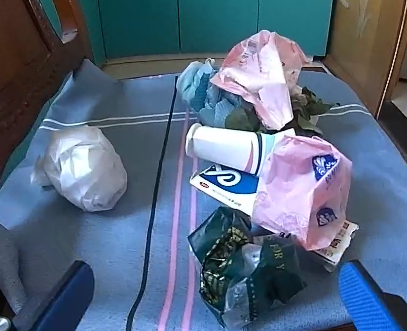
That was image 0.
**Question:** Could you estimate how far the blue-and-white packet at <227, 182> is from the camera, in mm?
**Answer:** 248 mm

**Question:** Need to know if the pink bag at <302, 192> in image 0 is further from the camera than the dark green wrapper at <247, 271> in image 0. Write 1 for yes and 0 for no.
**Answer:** 1

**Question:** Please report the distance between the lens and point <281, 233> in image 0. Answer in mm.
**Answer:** 179 mm

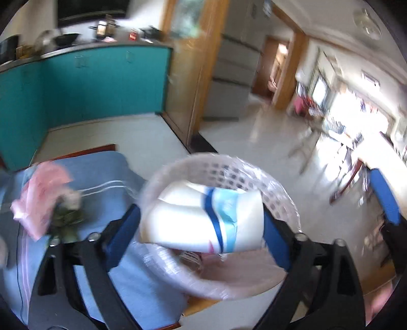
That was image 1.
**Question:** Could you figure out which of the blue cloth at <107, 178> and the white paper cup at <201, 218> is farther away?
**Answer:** The blue cloth

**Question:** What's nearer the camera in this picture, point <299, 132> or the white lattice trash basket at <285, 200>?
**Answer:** The white lattice trash basket at <285, 200>

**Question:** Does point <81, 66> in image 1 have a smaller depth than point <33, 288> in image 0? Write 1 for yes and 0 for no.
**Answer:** 0

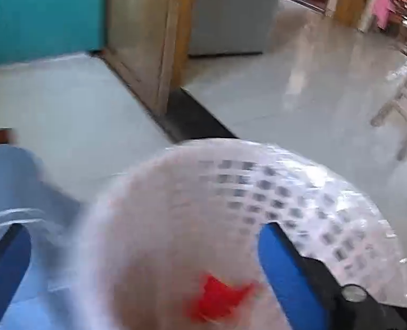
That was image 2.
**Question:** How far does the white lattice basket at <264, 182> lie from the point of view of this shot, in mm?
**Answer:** 358 mm

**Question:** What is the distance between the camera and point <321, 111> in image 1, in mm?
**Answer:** 3328 mm

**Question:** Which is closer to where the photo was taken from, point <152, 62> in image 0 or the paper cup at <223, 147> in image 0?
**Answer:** The paper cup at <223, 147> in image 0

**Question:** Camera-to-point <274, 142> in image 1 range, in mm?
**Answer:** 1724 mm

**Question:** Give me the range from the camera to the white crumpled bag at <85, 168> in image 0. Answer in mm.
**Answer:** 223 mm

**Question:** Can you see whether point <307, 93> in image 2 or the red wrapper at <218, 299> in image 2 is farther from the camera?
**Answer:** Point <307, 93> in image 2

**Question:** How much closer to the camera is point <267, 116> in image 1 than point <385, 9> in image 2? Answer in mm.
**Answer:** 562 mm

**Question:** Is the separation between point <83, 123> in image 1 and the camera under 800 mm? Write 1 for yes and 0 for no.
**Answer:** 0

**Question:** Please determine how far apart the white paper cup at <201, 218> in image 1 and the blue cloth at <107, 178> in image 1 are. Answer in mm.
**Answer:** 267 mm

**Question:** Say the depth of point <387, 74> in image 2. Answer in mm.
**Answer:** 2307 mm

